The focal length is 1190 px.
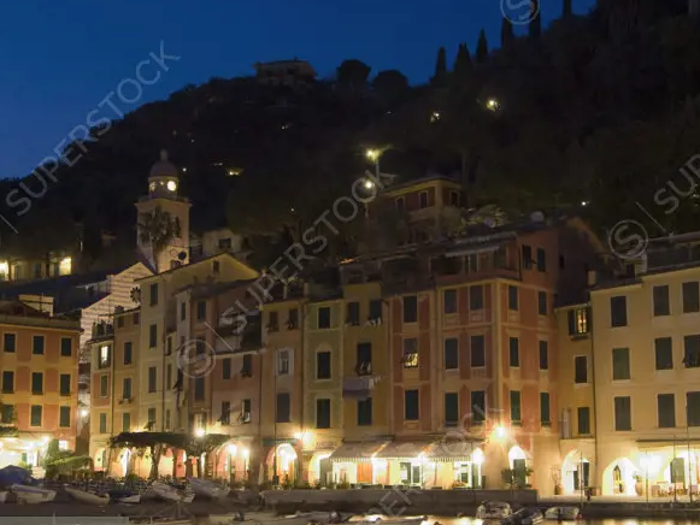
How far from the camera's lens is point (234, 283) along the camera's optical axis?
71802 millimetres

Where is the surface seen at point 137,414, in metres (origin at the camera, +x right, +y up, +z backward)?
(-13.75, -9.90, -77.24)

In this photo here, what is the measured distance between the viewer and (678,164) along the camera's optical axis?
71081 mm

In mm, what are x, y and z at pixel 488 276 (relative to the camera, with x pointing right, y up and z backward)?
(6722, -674, -57326)

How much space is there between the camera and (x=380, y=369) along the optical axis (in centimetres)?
6138

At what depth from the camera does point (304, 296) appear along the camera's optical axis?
6542cm

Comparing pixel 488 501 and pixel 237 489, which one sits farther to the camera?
pixel 237 489

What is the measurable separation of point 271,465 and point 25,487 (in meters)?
14.7

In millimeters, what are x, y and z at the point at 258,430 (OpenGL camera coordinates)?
(-5173, -9510, -67049)

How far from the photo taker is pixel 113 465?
7764 cm

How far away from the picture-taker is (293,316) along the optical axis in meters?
66.1

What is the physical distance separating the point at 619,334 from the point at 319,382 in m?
16.6

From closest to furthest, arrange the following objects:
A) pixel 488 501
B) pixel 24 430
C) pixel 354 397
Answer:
pixel 488 501, pixel 354 397, pixel 24 430

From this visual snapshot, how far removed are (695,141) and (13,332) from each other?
150 ft

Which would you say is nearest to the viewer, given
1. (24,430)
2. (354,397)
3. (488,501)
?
(488,501)

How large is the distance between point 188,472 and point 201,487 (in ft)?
26.3

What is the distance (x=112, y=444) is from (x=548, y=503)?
82.3ft

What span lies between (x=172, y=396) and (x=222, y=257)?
385 inches

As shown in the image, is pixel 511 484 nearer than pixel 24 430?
Yes

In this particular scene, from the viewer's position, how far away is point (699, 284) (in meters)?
53.3

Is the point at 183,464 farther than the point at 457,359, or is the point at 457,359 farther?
the point at 183,464

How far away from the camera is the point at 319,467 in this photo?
63.9 meters

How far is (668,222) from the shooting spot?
67.7 meters
